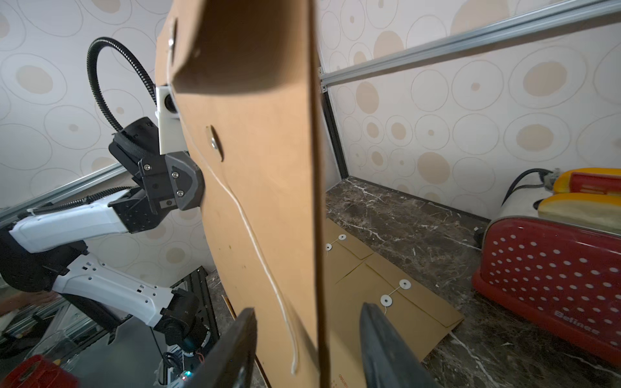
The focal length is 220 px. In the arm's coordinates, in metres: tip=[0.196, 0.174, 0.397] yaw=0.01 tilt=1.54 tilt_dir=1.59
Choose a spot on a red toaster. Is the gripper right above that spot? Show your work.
Red toaster: pixel (553, 278)
Spot straight below the gripper: (310, 316)
Error right in the image ≈ 0.302 m
Error up in the image ≈ 0.169 m
Image right, in the arm's axes = (cos(yaw), sin(yaw)) = (cos(0.01), sin(0.01)) = (1.000, 0.010)
Image up, in the arm's axes = (-sin(yaw), cos(yaw)) = (-0.010, 1.000)
Move = error right × image right + error up × image up = 0.302 × (1.000, 0.010) + 0.169 × (-0.010, 1.000) = (0.300, 0.172) m
New position = tip + move = (0.196, 0.174) + (0.300, 0.172) = (0.496, 0.346) m
Distance to move = √(0.300² + 0.172²) = 0.346 m
Lined up (within 0.02 m)? 0.346 ≥ 0.02, so no
